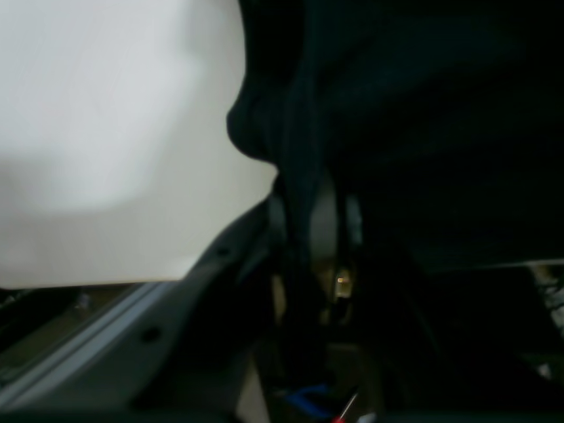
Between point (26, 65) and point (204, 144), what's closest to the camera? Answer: Point (204, 144).
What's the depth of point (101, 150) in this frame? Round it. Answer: About 23cm.
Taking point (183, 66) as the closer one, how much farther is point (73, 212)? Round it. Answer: About 7cm.
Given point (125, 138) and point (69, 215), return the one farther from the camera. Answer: Point (69, 215).
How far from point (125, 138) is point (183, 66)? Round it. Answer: About 6cm.
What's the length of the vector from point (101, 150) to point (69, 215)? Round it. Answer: About 6cm.
